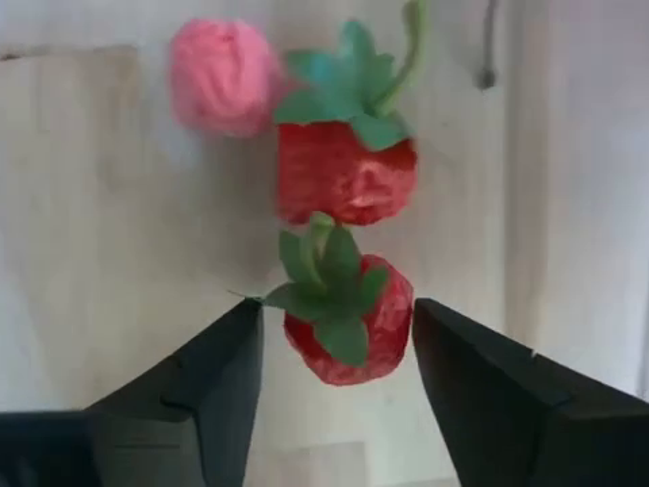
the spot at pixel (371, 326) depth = 9.3 centimetres.
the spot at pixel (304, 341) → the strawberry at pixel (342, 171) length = 3.8 centimetres.
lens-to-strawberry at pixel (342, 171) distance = 8.3 centimetres.
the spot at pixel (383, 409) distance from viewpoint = 13.9 centimetres.
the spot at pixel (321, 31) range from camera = 10.6 centimetres.
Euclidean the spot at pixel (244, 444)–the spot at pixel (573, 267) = 10.3 centimetres.
